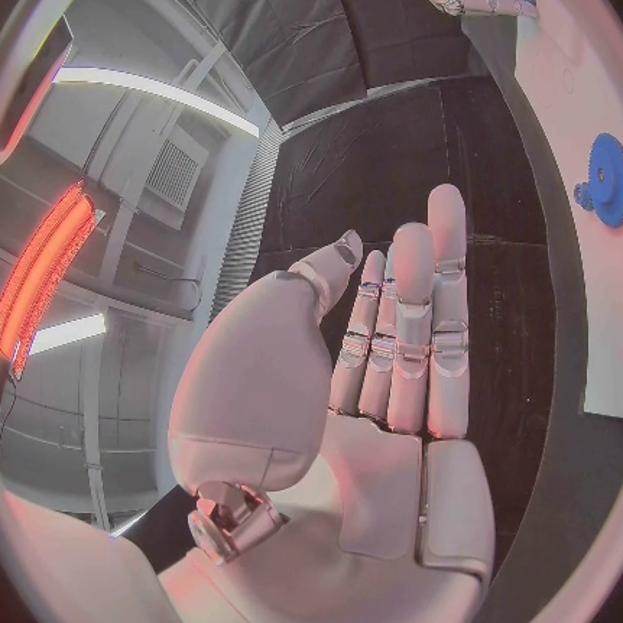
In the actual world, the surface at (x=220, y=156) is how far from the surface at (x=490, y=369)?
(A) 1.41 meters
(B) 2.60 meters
B
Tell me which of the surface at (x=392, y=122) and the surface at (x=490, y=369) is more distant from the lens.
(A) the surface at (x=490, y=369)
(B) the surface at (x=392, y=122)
B
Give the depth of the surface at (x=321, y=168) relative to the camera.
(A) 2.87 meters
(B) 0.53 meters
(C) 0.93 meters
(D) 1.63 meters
C
